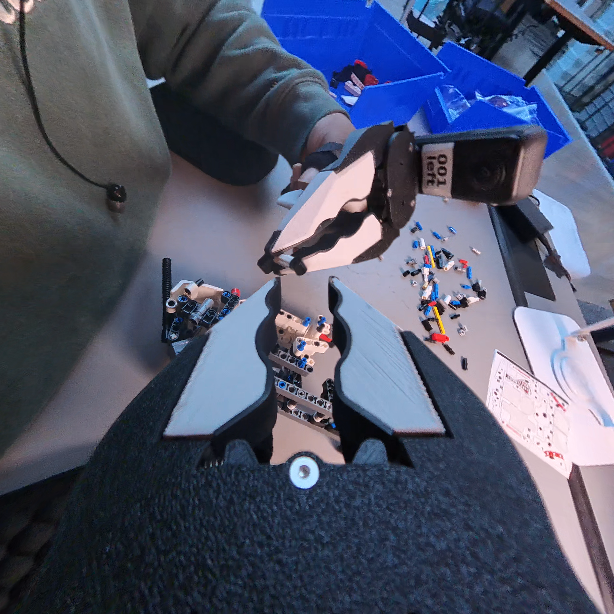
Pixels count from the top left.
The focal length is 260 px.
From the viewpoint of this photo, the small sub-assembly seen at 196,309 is 182 millimetres away.
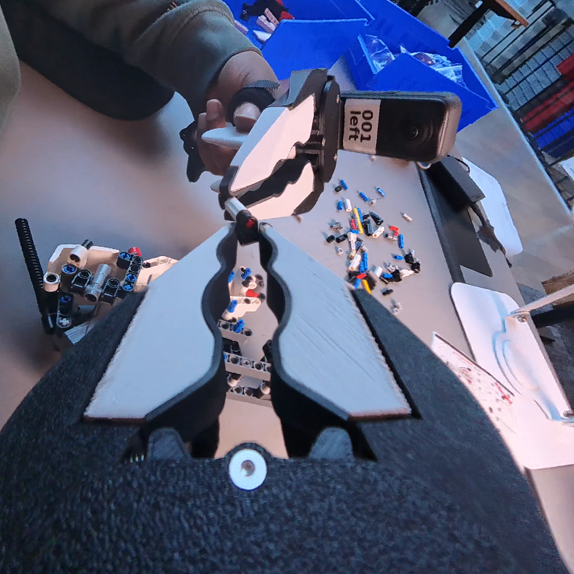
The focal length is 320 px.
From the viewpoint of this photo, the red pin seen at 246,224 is 135 millimetres away.
